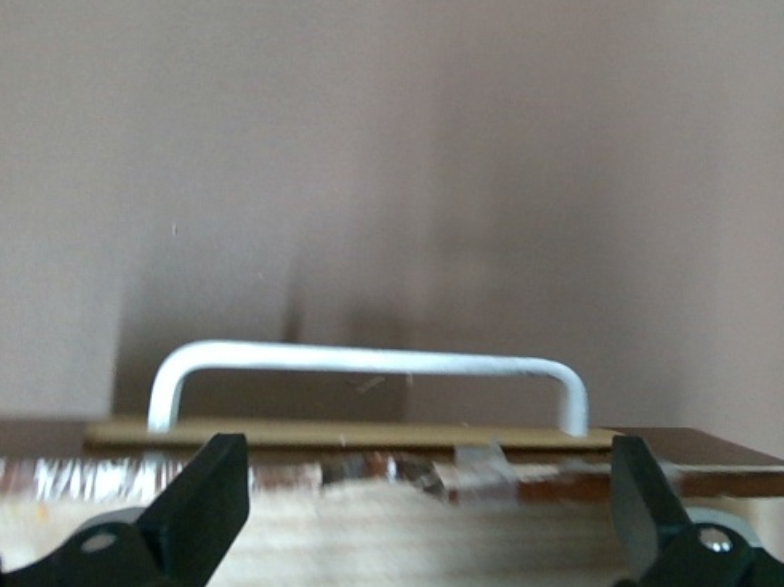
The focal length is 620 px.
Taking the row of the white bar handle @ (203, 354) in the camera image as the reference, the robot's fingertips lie below it.
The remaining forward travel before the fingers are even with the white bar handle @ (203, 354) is 0.085 metres.
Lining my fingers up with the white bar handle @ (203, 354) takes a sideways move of 0.098 metres left.
